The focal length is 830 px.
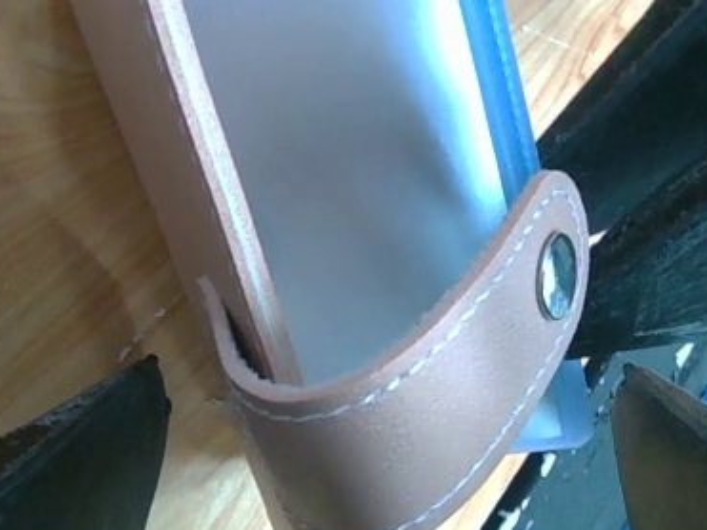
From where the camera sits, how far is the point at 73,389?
0.147 metres

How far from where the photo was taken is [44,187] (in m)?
0.140

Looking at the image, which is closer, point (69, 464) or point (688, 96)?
point (69, 464)

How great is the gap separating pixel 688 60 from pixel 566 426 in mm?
60

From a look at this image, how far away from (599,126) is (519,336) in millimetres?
47

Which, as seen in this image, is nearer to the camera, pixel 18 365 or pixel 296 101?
pixel 18 365

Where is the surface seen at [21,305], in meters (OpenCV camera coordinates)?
(-0.055, 0.007, 0.140)

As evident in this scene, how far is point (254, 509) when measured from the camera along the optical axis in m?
0.176

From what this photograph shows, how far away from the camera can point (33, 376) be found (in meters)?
0.142

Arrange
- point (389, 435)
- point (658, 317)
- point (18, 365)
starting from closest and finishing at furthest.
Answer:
point (389, 435), point (658, 317), point (18, 365)

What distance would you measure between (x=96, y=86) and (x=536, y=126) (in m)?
0.125

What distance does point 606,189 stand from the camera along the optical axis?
0.132 m

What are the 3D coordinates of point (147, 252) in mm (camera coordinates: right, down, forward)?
(-38, -2, 154)

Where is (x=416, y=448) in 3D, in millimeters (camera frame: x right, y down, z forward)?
(7, 19, 86)

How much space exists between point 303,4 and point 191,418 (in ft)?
0.275

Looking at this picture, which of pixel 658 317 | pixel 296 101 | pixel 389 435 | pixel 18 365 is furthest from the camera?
pixel 296 101

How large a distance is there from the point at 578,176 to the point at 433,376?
0.191 feet

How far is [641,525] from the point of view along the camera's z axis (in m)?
0.126

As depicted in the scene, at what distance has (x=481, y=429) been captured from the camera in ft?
0.295

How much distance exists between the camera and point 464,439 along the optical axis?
0.089 m

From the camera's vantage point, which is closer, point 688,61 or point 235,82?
point 688,61

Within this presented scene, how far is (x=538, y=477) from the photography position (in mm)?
247

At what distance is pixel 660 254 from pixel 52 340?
0.329 feet
